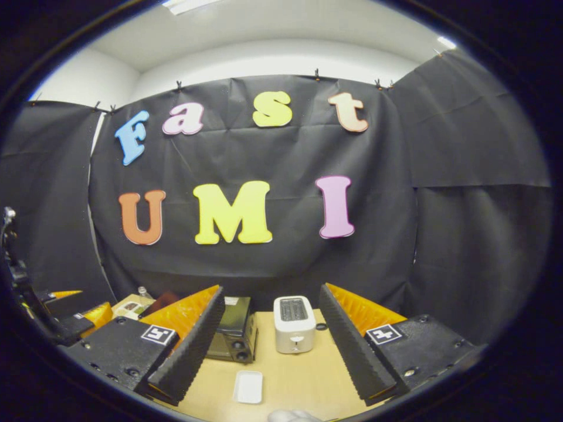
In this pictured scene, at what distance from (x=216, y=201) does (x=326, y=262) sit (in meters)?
0.601

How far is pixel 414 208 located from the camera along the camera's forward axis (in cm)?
82.8

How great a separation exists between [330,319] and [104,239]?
123.0 cm

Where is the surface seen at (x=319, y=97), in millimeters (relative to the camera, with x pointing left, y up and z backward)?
(-222, 705, -841)

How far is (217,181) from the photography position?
820 mm

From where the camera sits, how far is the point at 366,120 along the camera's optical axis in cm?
82.9

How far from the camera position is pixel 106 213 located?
28.44 inches

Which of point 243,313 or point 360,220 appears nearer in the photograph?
point 243,313

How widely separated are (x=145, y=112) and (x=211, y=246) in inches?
37.31

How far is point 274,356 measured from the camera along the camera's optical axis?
17.48 inches

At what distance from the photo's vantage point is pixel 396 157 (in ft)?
2.707

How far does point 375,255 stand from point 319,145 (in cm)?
66.1

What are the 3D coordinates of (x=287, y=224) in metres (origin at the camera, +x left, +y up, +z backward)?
(-0.025, -0.066, -0.829)

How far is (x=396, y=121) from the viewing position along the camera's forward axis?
31.79 inches

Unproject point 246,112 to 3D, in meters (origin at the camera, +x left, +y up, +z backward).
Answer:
(0.164, 0.562, -0.819)

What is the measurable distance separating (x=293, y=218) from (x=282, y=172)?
238mm

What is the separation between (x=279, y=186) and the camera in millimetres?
837

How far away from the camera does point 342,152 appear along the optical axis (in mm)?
838

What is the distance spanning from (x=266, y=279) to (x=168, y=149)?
863 mm

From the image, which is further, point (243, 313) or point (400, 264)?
point (400, 264)
